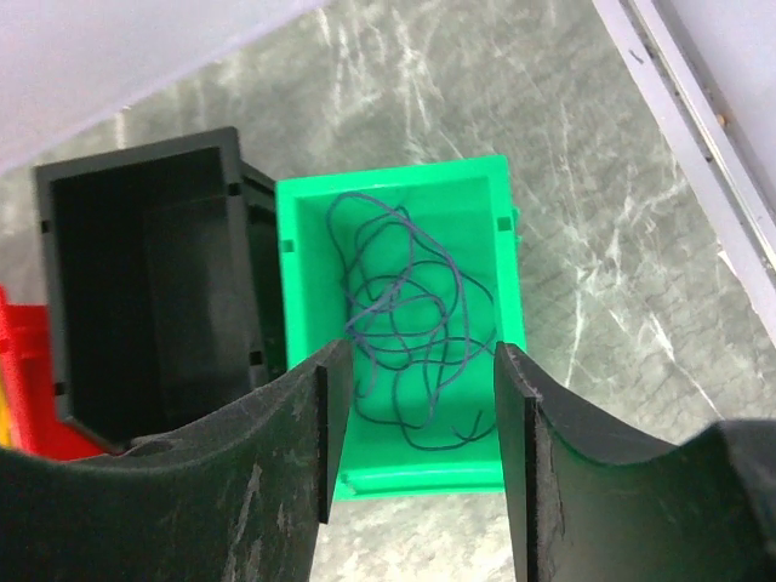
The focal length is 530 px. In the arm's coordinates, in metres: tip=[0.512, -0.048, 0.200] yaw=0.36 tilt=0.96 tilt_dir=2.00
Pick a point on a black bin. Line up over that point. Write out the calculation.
Black bin: at (159, 209)
Where the gripper would land: (466, 344)
Offset right in the image ≈ -0.209 m
Offset up in the image ≈ 0.092 m
Image right, in the arm's axes = (cos(yaw), sin(yaw)) = (cos(0.36), sin(0.36)) = (0.936, 0.352)
Image up, in the arm's axes = (-sin(yaw), cos(yaw)) = (-0.352, 0.936)
Move = offset right × image right + offset up × image up = -0.209 × (0.936, 0.352) + 0.092 × (-0.352, 0.936) = (-0.228, 0.013) m
Target = tip + move = (0.512, -0.048) + (-0.228, 0.013) = (0.284, -0.035) m
Distance to move = √((-0.228)² + 0.013²) = 0.228 m
Already lined up (within 0.02 m)? 0.228 ≥ 0.02, so no
